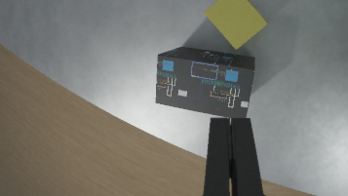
Query: Which lies at the greater depth: the box @ <205, 81> or the spot at pixel <168, 16>? Reply in plain English.
Result: The spot at pixel <168, 16> is the more distant one.
Query: Of the spot at pixel <114, 170> and the block @ <235, 18>, which one is farther from the camera? Reply in plain English.
Result: My answer is the spot at pixel <114, 170>.
Query: How far back from the lens is the spot at pixel <94, 115>? Reply in plain English.
Result: It's roughly 135.4cm from the lens.
Query: I'd like to know the distance between the box @ <205, 81> and the block @ <235, 18>. Reply in plain English.
Result: My estimate is 7.0cm.
Query: What's the camera's distance to the spot at pixel <179, 61>? Reply in plain English.
Result: Its depth is about 21.8cm.
